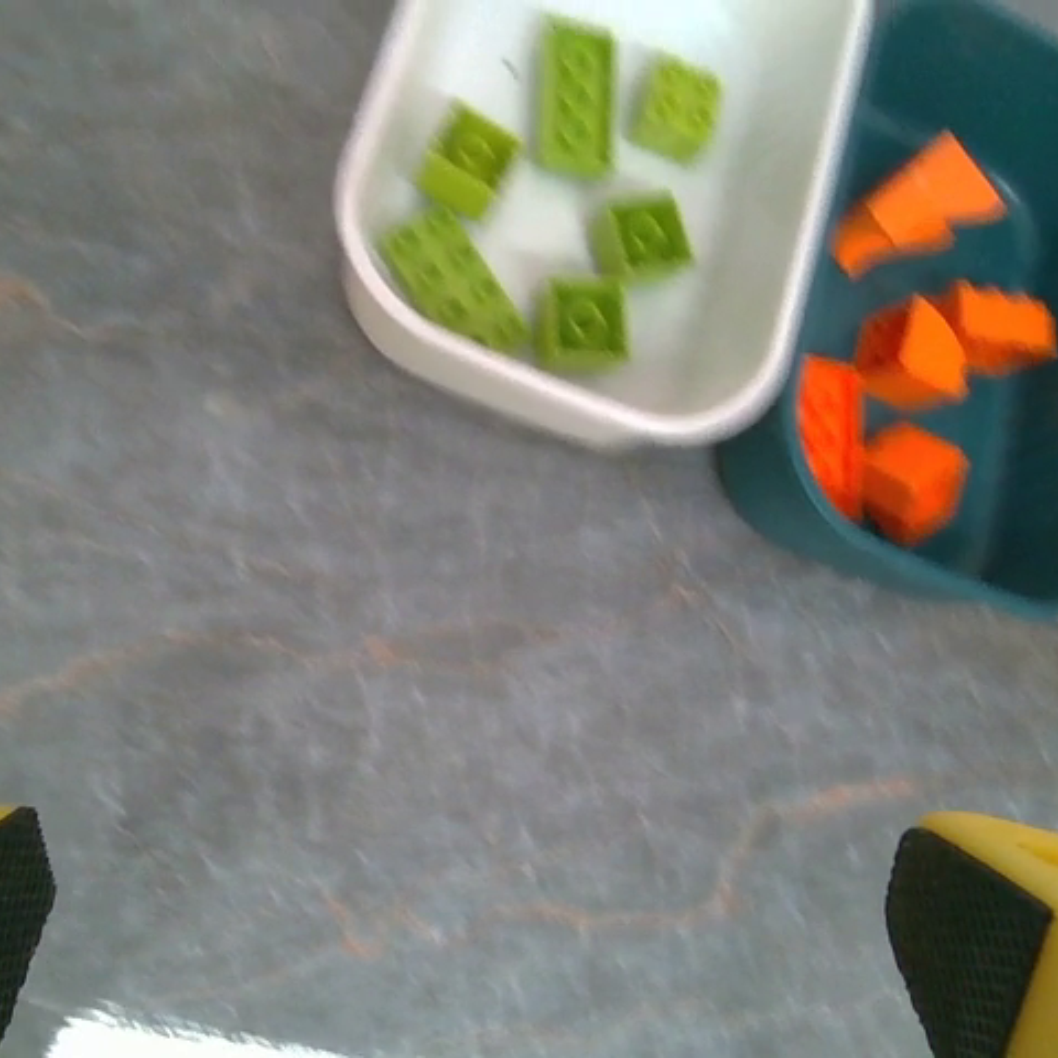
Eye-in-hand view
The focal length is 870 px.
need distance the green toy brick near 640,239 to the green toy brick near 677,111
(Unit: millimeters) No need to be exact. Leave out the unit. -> 61
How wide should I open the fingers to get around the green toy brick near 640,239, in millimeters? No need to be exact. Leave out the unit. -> 38
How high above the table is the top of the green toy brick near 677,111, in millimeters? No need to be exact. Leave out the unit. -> 25
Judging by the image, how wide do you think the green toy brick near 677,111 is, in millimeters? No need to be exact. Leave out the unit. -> 34
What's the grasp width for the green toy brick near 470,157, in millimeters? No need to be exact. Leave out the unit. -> 29
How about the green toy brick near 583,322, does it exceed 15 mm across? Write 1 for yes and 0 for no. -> 1
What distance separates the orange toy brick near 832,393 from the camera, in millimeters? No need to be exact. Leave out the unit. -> 363
